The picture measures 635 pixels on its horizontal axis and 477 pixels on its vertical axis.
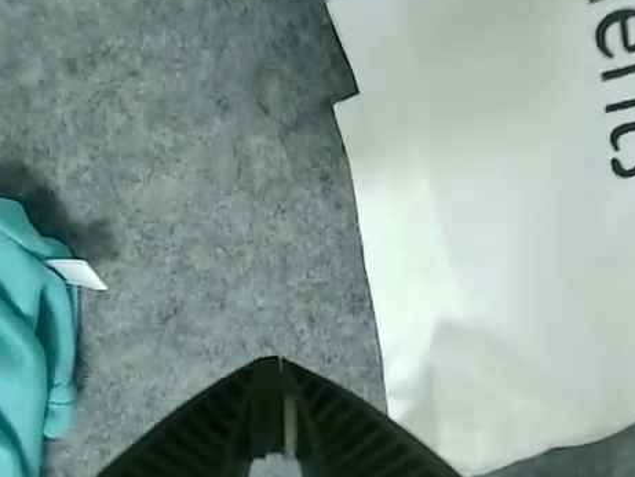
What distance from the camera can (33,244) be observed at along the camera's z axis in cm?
17.1

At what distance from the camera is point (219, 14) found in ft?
0.564

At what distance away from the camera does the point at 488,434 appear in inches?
8.11

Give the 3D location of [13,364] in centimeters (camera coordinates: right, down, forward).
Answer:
(-8.8, 3.6, 17.9)

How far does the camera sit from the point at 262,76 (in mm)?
176

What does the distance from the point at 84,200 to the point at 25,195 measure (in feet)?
0.055

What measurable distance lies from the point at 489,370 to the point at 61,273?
0.135m

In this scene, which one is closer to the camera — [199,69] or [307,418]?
[307,418]

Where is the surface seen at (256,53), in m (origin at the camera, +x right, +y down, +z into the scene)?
(-0.017, -0.051, 0.175)

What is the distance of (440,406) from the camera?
0.674ft

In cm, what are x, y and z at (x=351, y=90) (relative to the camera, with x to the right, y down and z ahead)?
(1.0, -4.2, 17.7)

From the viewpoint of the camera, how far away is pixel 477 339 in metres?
0.195

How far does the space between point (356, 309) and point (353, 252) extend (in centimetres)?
1.9

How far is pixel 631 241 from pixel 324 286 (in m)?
0.090

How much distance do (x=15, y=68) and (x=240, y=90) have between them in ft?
0.203

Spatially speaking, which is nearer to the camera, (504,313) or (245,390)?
(245,390)

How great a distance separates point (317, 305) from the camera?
197 millimetres

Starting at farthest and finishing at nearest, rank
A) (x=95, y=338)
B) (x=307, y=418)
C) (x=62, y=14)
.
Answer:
1. (x=95, y=338)
2. (x=62, y=14)
3. (x=307, y=418)

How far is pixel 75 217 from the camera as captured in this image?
0.187 meters

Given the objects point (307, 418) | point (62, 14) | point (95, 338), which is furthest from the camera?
point (95, 338)

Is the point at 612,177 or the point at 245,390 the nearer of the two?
the point at 245,390

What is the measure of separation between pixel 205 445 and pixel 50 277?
9.9 centimetres

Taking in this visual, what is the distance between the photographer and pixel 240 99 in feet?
0.584
